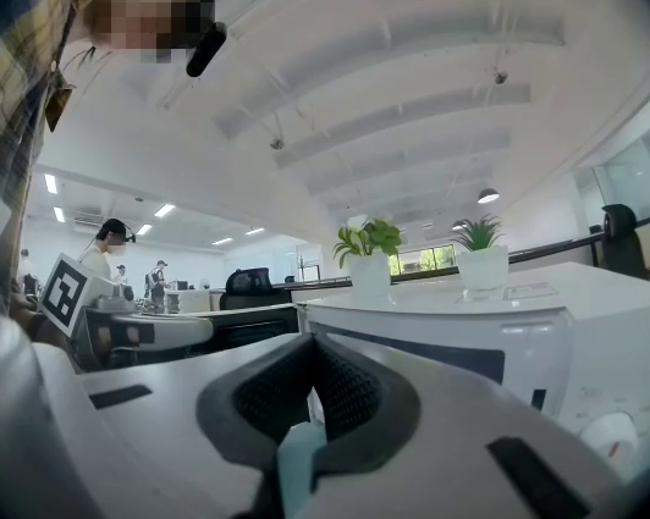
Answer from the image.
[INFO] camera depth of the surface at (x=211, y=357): 0.2 ft
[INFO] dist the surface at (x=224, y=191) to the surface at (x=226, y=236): 8.2 ft
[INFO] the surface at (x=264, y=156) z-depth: 11.0 ft
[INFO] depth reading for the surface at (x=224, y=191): 8.7 ft
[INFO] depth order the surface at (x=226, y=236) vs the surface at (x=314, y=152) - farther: the surface at (x=226, y=236)
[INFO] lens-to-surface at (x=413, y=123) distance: 8.9 ft
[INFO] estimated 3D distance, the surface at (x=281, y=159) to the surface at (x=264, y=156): 1.2 ft
